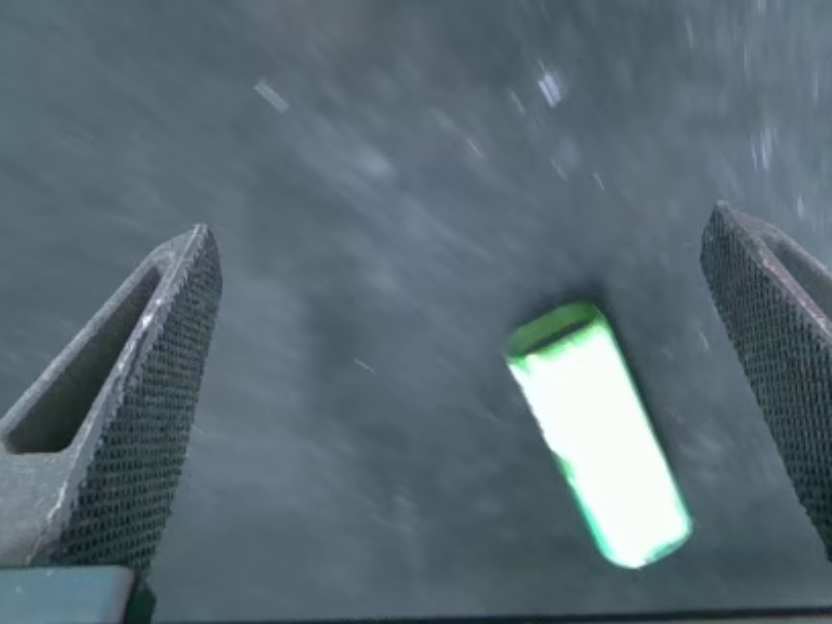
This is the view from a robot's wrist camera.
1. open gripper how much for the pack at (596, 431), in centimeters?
Roughly 3.1 centimeters.
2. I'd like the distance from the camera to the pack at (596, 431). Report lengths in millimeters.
Roughly 193 millimeters.
